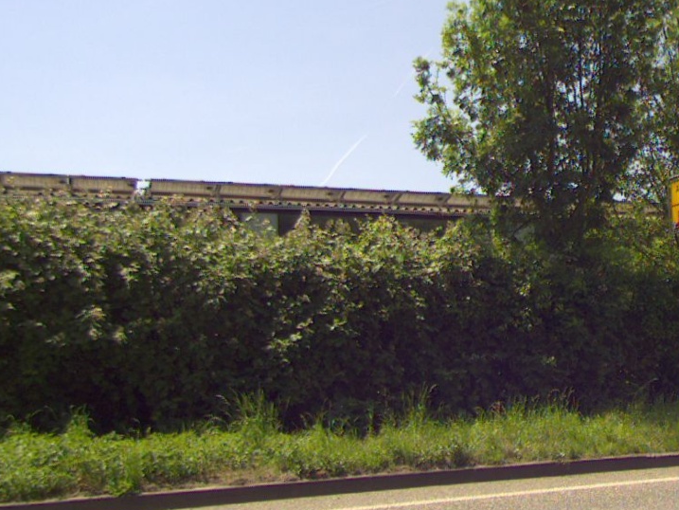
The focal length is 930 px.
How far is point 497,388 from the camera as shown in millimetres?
11802

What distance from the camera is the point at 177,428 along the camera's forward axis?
9.71 m

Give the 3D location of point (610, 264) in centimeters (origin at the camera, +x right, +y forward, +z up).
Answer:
(378, 1265, -11)

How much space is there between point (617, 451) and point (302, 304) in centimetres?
412

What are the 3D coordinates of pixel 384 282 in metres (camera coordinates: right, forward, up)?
(0.57, 11.58, -0.33)

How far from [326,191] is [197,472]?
19.3 m

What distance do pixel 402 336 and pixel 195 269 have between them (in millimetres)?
3043

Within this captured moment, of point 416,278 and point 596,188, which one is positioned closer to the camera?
point 416,278

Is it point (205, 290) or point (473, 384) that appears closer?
point (205, 290)

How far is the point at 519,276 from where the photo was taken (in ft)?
40.5

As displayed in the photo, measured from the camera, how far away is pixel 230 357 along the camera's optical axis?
10727 mm

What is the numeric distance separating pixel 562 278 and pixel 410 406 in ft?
9.60

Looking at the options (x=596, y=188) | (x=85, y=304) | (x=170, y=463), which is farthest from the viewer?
(x=596, y=188)

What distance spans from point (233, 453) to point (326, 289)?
331 centimetres

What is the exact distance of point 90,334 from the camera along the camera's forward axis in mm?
9507

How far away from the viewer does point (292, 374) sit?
426 inches

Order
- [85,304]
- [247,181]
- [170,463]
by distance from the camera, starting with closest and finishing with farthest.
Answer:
[170,463], [85,304], [247,181]

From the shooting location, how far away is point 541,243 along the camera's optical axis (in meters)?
14.4

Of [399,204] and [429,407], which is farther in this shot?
[399,204]

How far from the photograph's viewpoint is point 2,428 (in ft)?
31.7

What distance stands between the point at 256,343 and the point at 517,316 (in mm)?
3462

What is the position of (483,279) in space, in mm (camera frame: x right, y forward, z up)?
(1953, 12498, -304)

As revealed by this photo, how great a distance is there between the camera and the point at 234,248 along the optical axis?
1129 cm
